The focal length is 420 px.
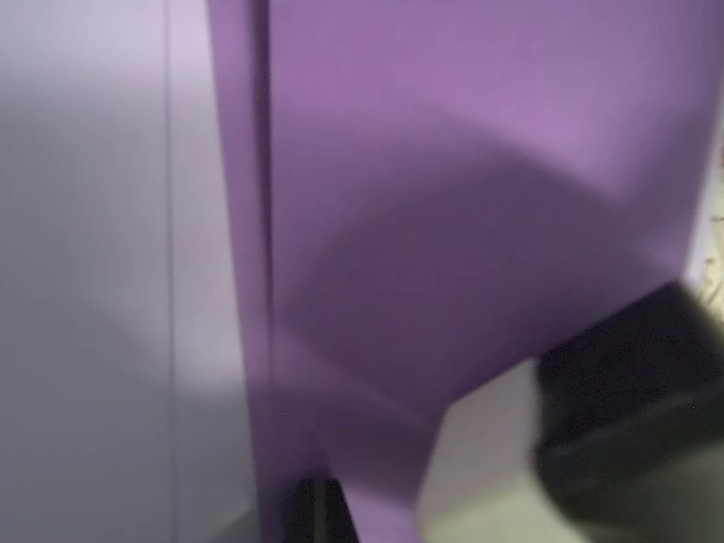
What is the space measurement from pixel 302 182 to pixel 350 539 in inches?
2.37

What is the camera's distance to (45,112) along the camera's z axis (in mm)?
58

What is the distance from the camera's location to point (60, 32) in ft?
0.19

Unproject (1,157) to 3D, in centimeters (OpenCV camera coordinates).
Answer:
(-5.3, -1.6, 5.6)

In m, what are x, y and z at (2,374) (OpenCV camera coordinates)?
(-0.058, 0.015, 0.062)

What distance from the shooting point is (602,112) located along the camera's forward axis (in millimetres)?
89

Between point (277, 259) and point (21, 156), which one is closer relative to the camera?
point (21, 156)

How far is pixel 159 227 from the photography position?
0.07 m

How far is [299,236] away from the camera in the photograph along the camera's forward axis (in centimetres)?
7.9

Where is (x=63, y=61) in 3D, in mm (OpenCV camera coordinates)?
(-45, -30, 58)

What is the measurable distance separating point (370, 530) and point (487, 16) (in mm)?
107

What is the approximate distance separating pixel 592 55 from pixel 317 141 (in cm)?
5.5

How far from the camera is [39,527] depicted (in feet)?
0.23

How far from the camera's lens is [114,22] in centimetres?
6.0

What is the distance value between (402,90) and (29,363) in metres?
0.07

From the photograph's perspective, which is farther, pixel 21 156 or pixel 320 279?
pixel 320 279

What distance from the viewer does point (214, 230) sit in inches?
2.93

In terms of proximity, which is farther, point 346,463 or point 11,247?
point 346,463

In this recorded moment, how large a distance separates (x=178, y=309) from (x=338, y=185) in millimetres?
37

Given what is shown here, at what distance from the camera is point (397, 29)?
70 mm

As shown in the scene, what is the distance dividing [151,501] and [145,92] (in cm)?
7.1
